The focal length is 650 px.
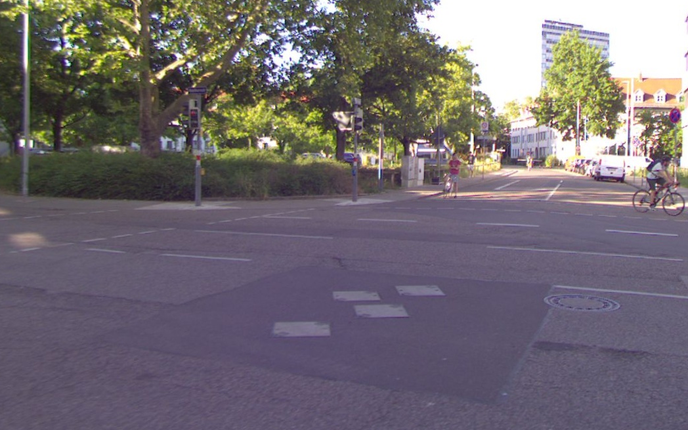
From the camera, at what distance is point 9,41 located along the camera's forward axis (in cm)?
3172

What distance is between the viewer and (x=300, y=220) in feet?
49.2

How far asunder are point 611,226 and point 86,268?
10.5 metres

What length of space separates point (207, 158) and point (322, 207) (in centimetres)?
574

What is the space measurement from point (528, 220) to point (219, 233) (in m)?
7.12

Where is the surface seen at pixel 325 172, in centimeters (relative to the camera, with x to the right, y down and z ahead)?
(-64, -150, 2378)

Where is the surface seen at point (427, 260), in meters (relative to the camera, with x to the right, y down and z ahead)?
(1.19, 0.61, 9.15)

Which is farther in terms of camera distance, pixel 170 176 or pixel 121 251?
pixel 170 176

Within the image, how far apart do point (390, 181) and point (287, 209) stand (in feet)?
41.3

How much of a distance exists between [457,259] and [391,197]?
14513 millimetres

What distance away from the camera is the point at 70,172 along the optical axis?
2250 cm

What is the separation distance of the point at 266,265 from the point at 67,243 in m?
3.98

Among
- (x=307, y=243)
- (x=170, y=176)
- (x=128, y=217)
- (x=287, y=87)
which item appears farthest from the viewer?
(x=287, y=87)

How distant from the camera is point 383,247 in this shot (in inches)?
409

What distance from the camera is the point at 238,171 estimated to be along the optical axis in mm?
21961

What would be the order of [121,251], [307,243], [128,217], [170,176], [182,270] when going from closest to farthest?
[182,270] → [121,251] → [307,243] → [128,217] → [170,176]

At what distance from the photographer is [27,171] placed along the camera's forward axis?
23333mm

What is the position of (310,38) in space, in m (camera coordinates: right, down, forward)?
(-1.51, -7.74, 29.37)

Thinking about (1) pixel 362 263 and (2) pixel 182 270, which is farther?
(1) pixel 362 263

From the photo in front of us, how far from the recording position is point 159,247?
34.9 feet

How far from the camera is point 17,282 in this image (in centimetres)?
771

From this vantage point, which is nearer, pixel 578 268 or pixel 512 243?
pixel 578 268

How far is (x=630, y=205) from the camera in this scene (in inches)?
824
